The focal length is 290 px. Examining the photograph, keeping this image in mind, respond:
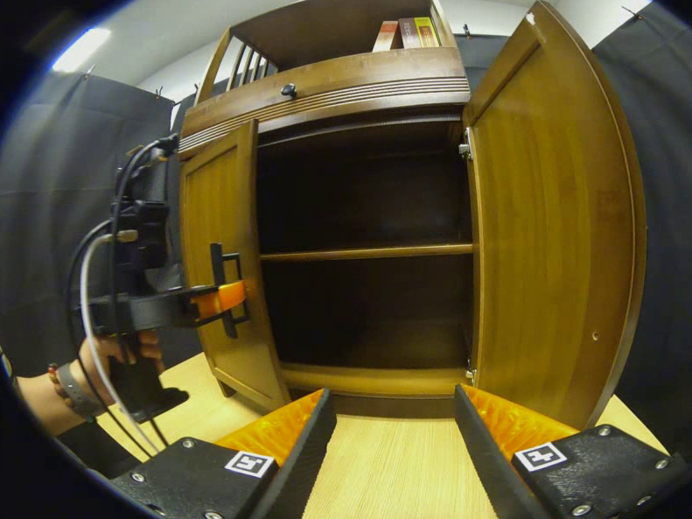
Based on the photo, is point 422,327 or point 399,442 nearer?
point 399,442

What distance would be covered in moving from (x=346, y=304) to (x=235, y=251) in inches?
22.24

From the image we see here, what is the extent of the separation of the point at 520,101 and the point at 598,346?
0.218 metres

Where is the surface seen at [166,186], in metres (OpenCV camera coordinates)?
(-0.874, -0.386, 1.107)

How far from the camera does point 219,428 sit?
1.523 ft

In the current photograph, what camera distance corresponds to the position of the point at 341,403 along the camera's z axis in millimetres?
570

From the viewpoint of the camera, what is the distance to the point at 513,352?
0.234 metres

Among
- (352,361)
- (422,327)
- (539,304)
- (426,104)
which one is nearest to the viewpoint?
(539,304)

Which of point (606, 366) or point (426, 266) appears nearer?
point (606, 366)

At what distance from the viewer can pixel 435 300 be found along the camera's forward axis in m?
0.796

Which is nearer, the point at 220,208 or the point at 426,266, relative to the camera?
the point at 220,208

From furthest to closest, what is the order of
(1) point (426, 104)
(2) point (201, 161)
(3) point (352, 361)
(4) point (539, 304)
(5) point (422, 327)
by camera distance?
1. (5) point (422, 327)
2. (3) point (352, 361)
3. (2) point (201, 161)
4. (1) point (426, 104)
5. (4) point (539, 304)

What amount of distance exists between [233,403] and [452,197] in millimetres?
860

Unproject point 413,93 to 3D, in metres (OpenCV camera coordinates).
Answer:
(0.094, -0.292, 0.353)

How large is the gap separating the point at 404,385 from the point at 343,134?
0.530 metres

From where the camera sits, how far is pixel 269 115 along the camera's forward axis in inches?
16.95

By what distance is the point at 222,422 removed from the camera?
0.489 meters

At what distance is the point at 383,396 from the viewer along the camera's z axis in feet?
1.555

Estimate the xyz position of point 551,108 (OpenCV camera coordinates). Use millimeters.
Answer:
(133, -117, 124)

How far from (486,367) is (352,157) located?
0.595 m

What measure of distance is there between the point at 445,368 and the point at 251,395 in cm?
38.2

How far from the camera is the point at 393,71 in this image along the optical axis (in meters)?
0.358

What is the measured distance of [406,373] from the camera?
514mm
